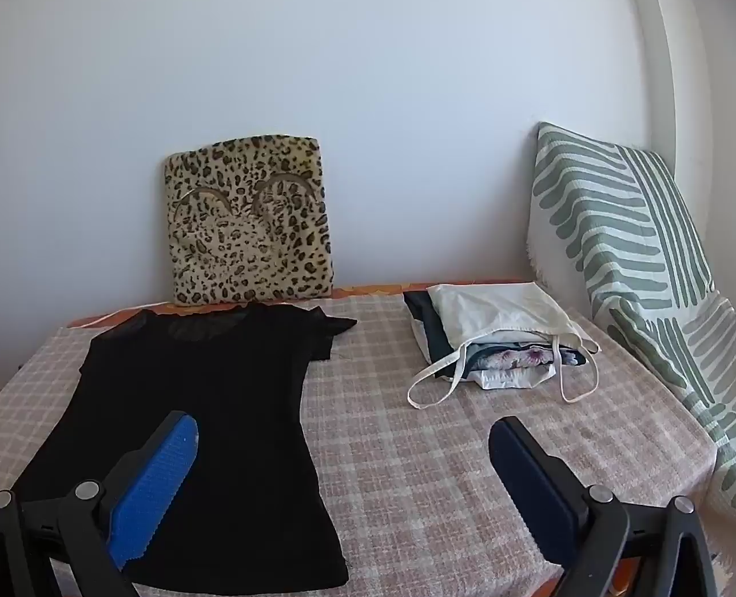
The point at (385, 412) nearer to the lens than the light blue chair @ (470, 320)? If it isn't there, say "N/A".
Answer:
N/A
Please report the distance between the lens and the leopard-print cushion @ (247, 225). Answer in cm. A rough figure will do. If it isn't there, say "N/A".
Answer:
~73 cm
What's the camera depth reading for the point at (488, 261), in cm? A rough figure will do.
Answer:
~93 cm
